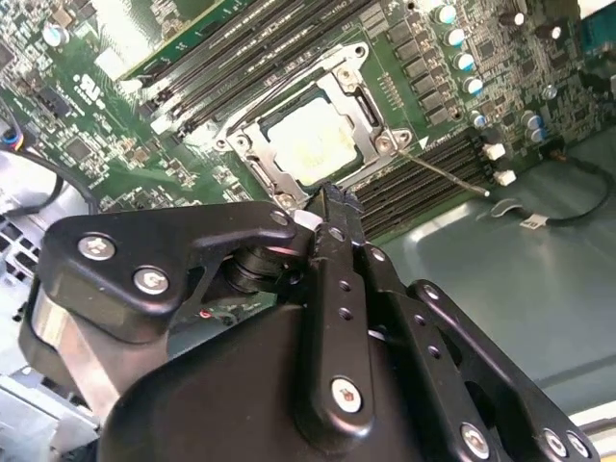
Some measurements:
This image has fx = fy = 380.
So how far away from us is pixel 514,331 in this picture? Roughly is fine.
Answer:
175 mm.
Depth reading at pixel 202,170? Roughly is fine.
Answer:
237 mm.
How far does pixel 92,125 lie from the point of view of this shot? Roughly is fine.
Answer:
220 mm.
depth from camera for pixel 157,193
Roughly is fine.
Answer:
245 mm.
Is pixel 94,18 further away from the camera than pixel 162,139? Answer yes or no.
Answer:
No.
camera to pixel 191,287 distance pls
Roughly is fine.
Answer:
93 mm.
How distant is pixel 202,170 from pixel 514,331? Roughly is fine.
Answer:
191 mm.
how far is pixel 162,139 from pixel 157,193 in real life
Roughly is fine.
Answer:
38 mm.
